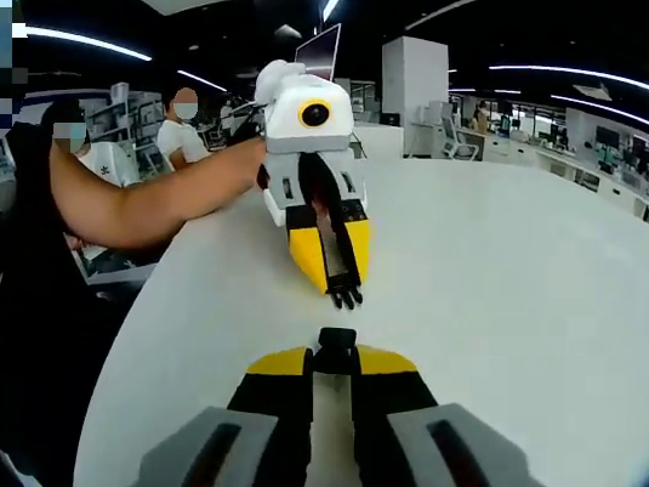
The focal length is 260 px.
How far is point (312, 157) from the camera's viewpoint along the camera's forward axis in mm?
231

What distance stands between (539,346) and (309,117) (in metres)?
0.245

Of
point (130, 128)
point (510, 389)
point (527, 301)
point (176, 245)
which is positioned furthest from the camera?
point (130, 128)

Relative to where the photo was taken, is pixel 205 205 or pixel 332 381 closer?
pixel 332 381

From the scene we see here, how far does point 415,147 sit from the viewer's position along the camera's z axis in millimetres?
4479

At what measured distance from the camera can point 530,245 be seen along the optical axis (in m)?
0.230

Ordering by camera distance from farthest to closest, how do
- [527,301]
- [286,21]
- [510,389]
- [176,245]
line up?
1. [286,21]
2. [176,245]
3. [527,301]
4. [510,389]

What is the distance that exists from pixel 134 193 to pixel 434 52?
18.195ft

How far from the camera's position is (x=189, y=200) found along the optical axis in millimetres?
303

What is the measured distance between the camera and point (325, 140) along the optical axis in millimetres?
219

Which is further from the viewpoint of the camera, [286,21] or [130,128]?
[130,128]

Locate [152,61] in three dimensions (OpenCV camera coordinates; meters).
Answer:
(-3.531, -3.640, 3.286)

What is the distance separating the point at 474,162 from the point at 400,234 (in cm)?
63.1

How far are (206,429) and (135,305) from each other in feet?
0.584

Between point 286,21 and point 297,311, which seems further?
point 286,21

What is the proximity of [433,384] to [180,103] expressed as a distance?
1842mm

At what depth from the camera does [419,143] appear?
4431mm

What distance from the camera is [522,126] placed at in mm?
3699

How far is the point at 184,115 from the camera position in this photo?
137.7cm

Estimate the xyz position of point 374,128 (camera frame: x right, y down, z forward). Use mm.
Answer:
(412, -964, 1965)

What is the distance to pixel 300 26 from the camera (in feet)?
10.856

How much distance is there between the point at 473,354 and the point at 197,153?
1.839m

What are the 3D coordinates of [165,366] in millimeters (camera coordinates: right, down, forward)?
(-100, 77, 125)
